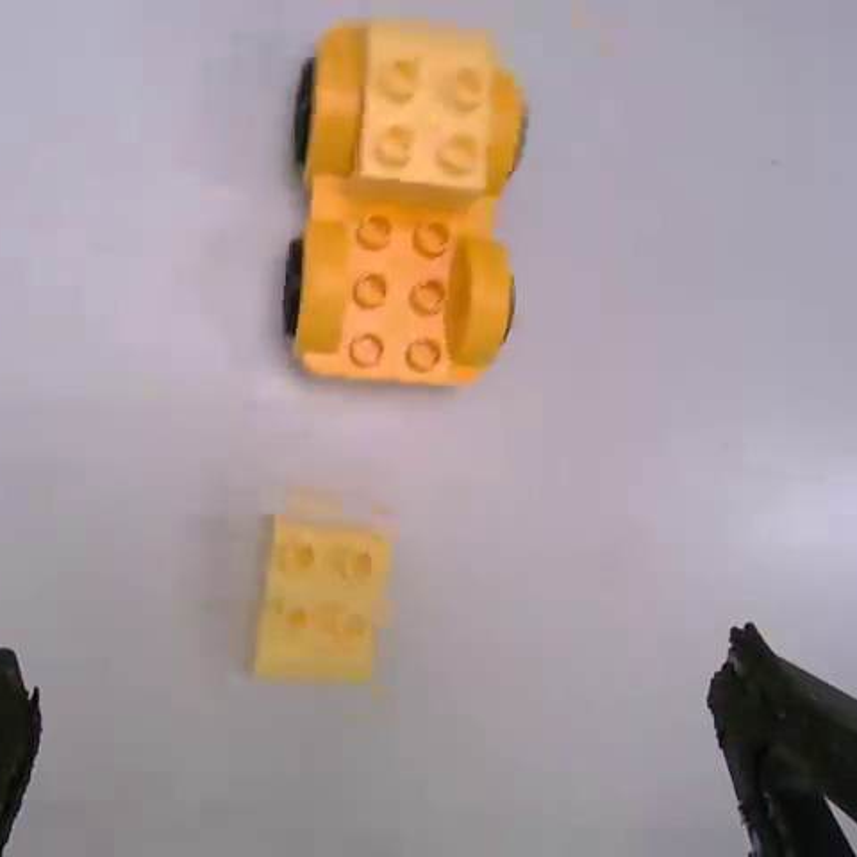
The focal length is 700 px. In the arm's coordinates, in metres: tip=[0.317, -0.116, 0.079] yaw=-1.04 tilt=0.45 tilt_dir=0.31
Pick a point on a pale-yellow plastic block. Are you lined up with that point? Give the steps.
Pale-yellow plastic block: at (325, 590)
Going straight down, the gripper lands at: (324, 558)
Gap right in the image: about 0.000 m
Gap up in the image: about -0.008 m
Image right, in the arm's axes = (cos(yaw), sin(yaw)) = (cos(-1.04), sin(-1.04)) = (0.506, -0.862)
Image up, in the arm's axes = (-sin(yaw), cos(yaw)) = (0.862, 0.506)
Move = gap right * image right + gap up * image up = 0.000 * (0.506, -0.862) + (-0.008) * (0.862, 0.506) = (-0.007, -0.004) m
Goal = tip + move = (0.317, -0.116) + (-0.007, -0.004) = (0.310, -0.120) m
Length of the move = sqrt((-0.007)^2 + (-0.004)^2) = 0.008 m
Lined up (within 0.02 m)? 0.008 < 0.02, so yes
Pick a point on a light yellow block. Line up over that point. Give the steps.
Light yellow block: at (427, 88)
Going straight down, the gripper lands at: (324, 558)
Gap right in the image: about 0.023 m
Gap up in the image: about 0.116 m
Image right, in the arm's axes = (cos(yaw), sin(yaw)) = (cos(-1.04), sin(-1.04)) = (0.506, -0.862)
Image up, in the arm's axes = (-sin(yaw), cos(yaw)) = (0.862, 0.506)
Move = gap right * image right + gap up * image up = 0.023 * (0.506, -0.862) + 0.116 * (0.862, 0.506) = (0.112, 0.039) m
Goal = tip + move = (0.317, -0.116) + (0.112, 0.039) = (0.429, -0.077) m
Length of the move = sqrt(0.112^2 + 0.039^2) = 0.119 m
Lined up already (within 0.02 m)? 0.119 >= 0.02, so no
